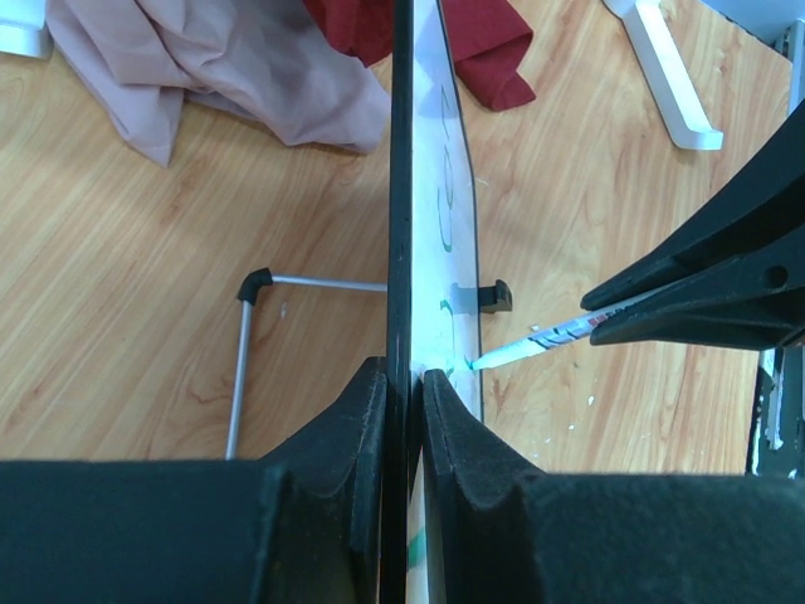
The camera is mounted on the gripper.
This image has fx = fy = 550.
Left of the end effector or right of it, where's the marker at pixel column 572, row 330?
A: right
B: left
A

Robot, how far forward along the gripper's axis is the marker at pixel column 572, row 330 from your fingertips?
A: 123 millimeters
B: 71 millimeters
B

